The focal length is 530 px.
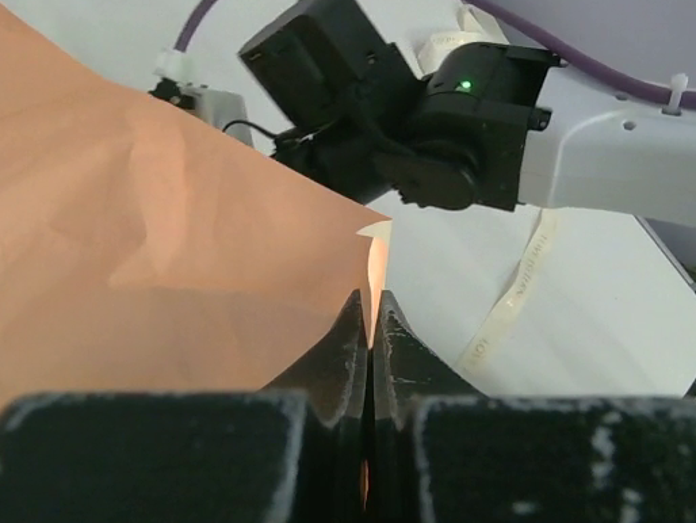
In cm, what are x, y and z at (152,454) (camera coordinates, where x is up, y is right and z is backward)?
(-1.2, -1.2, -3.3)

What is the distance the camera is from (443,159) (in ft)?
0.828

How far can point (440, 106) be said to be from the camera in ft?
0.805

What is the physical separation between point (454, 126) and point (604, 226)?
48.1 cm

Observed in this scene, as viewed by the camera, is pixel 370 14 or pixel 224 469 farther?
pixel 370 14

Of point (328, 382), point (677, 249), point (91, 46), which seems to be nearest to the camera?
point (328, 382)

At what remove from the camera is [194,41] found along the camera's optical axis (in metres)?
0.531

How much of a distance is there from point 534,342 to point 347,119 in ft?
1.142

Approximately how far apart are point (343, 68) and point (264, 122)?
0.279 m

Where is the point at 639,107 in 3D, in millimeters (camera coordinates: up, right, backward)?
(67, 127, -219)

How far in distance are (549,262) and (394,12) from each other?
36.8 cm

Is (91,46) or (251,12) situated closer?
(91,46)

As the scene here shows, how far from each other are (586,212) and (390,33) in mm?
331

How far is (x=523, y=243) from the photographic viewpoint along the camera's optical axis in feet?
1.902

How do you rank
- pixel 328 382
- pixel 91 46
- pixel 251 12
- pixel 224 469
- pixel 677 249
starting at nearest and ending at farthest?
pixel 224 469, pixel 328 382, pixel 91 46, pixel 251 12, pixel 677 249

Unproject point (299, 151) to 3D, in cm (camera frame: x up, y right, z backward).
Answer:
(6.4, -2.8, -30.5)

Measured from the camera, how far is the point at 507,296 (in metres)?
0.541

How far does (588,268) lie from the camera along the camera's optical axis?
602 mm

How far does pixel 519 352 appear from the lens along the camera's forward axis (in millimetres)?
516

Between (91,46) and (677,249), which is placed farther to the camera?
(677,249)

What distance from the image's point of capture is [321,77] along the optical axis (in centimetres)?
26.7

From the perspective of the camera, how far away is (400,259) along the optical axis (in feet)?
1.672

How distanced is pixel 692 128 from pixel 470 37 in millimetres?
536
